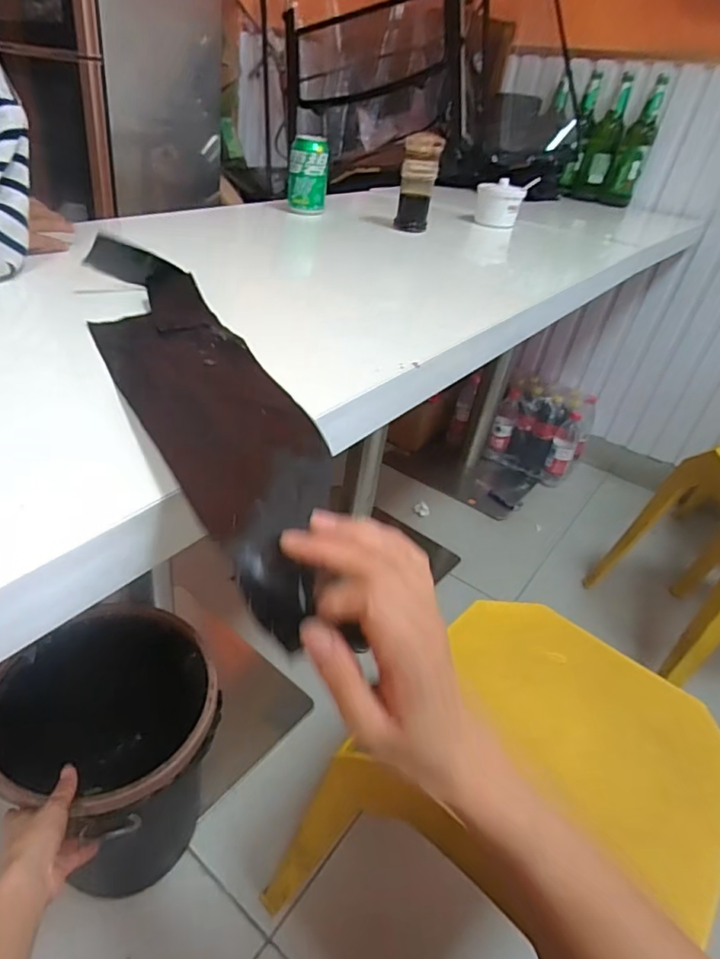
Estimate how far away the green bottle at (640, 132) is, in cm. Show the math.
Edge pixels: (664, 73), (611, 205)
Real size ≈ 36.6 cm
Size in the image = √((664 - 611)² + (205 - 73)²) = 142 px
Focal length ≈ 550 px
Distance = focal length · real size / size in the image = 550 · 36.6 / 142 = 141.8 cm
